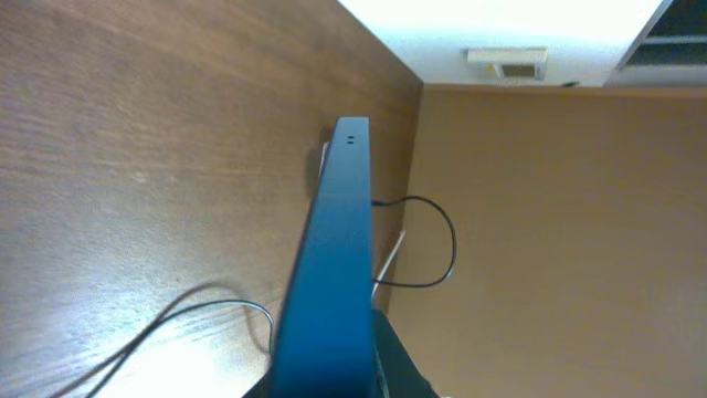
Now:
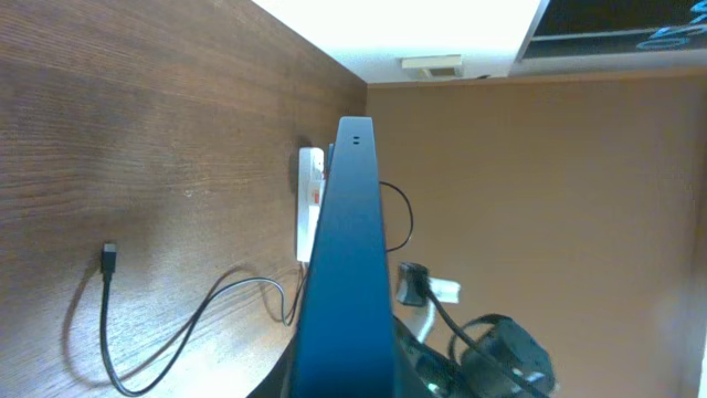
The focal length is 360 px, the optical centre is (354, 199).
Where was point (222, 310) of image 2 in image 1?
[182, 336]
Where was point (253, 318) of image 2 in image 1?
[231, 348]
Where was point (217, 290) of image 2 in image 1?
[174, 310]
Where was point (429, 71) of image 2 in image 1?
[500, 68]
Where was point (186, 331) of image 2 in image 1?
[112, 364]
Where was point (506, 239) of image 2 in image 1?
[575, 289]
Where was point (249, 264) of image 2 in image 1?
[230, 280]
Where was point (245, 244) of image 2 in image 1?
[228, 254]
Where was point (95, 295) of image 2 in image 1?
out of view
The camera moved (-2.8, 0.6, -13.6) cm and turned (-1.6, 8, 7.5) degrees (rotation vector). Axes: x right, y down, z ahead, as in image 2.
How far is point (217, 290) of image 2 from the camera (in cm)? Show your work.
In image 1: (174, 310)
Lens distortion: small
Corrected for the turn = (174, 310) rotated by (1.6, -8, -7.5) degrees = (126, 335)
Parallax in x = 126 - 217 = -91 px
Pixels from centre = 126 - 354 = -228 px
Depth = (focal length · move right - pixels from centre · move ahead) / parallax = (360 · (-2.8) - (-228) · (-13.6)) / (-91) = (-1008 - 3100.8) / (-91) = -4108.8 / (-91) = 45.2 cm
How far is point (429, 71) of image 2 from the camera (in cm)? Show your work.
In image 1: (500, 68)
Lens distortion: small
Corrected for the turn = (500, 68) rotated by (1.6, -8, -7.5) degrees = (428, 48)
Parallax in y = 48 - 71 = -23 px
Pixels from centre = 48 - 199 = -151 px
Depth = (focal length · move down - pixels from centre · move ahead) / parallax = (360 · 0.6 - (-151) · (-13.6)) / (-23) = (216 - 2053.6) / (-23) = -1837.6 / (-23) = 79.9 cm
